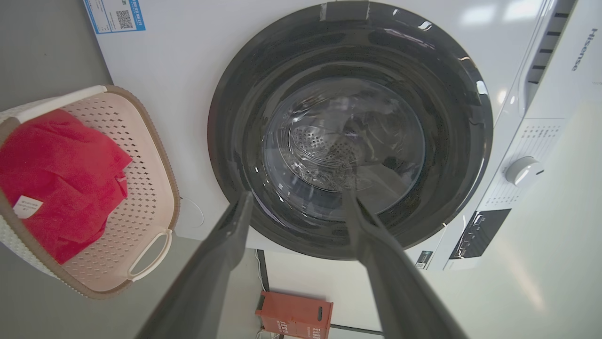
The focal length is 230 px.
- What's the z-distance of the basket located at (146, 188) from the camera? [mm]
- I'd say 512 millimeters.
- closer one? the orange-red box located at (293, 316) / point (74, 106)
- Going with point (74, 106).
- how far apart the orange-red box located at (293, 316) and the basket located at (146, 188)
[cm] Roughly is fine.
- Around 191 centimeters, point to point.
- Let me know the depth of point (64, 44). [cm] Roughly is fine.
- About 41 centimeters from the camera.
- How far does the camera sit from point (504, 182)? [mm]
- It's about 485 millimeters away.
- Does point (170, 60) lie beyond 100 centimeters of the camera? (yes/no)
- no
